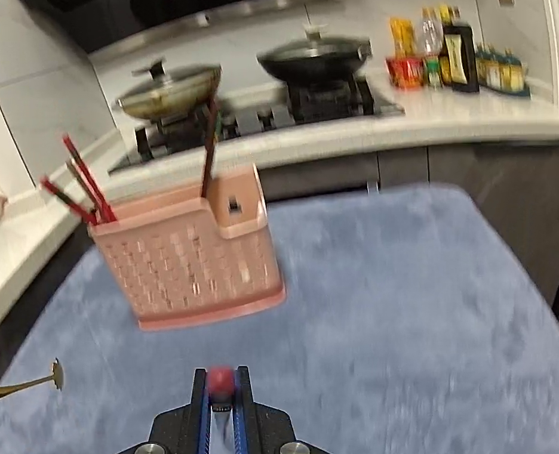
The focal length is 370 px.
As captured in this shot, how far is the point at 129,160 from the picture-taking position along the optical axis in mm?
937

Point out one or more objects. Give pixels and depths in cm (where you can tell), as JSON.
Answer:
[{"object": "holder", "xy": [188, 262], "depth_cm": 37.8}, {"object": "red chopstick", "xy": [221, 380]}, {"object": "spoon", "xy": [57, 374]}]

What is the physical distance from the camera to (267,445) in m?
0.076

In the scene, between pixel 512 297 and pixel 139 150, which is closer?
pixel 512 297

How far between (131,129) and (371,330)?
1.252 metres

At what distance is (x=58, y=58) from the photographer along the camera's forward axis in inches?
37.81

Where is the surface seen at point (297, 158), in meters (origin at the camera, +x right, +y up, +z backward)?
(0.040, 0.146, -0.776)

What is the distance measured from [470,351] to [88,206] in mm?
825

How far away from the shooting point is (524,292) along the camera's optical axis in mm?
353

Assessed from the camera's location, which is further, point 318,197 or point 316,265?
point 318,197

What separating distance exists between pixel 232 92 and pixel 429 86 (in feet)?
2.212

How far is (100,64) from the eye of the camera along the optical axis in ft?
3.862

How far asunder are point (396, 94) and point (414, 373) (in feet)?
3.057

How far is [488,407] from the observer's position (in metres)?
0.250

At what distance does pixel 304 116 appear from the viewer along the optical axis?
3.050 ft

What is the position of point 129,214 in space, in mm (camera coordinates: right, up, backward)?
(-172, 18, -406)

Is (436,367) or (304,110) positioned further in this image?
(304,110)

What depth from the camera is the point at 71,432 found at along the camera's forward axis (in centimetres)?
29.3
